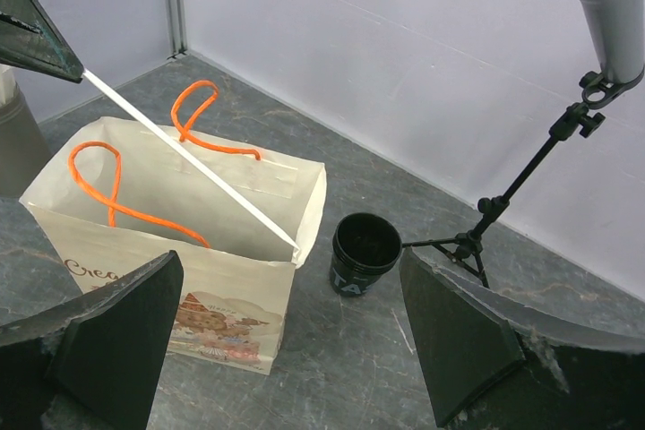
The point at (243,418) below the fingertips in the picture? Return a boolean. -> True
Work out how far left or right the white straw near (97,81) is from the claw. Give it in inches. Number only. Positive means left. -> 5.8
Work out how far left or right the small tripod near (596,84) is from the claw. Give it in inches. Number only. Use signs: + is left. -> -12.4
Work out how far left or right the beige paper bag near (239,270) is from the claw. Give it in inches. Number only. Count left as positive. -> 1.6
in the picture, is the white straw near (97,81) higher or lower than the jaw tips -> Higher
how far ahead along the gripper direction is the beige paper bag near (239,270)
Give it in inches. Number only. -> 2.8
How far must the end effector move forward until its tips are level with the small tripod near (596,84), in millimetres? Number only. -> 276
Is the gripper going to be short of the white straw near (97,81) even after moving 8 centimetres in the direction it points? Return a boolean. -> True
